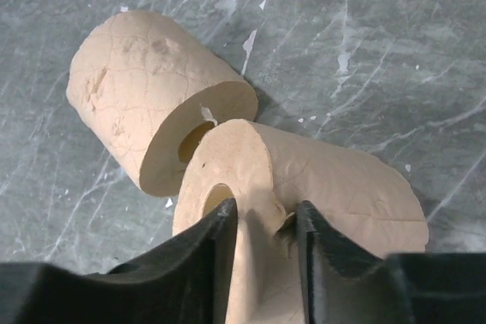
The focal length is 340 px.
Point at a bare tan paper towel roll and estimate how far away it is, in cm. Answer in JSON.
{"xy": [149, 88], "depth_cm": 22.0}
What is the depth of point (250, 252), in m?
0.150
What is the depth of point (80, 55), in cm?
25.0
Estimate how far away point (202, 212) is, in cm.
18.8
